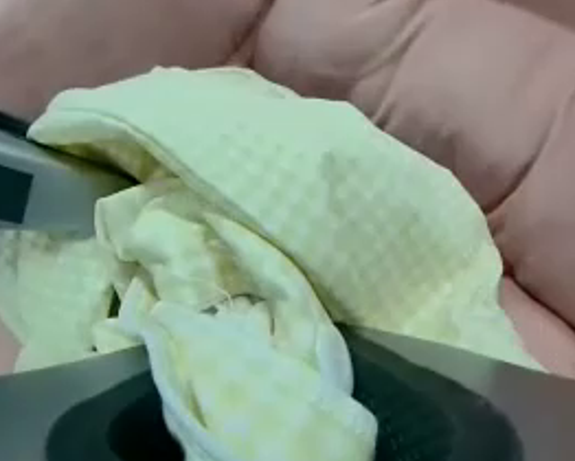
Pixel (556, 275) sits 13.8 centimeters from the camera.
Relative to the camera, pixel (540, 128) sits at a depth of 13.6 centimeters.
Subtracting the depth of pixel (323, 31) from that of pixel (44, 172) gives -9.9 centimeters.
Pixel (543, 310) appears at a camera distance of 14.9 centimeters.
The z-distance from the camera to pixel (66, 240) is 12.6 centimeters.
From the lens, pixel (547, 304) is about 14.7 centimeters away.
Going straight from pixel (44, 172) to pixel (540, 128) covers 21.5 centimeters.
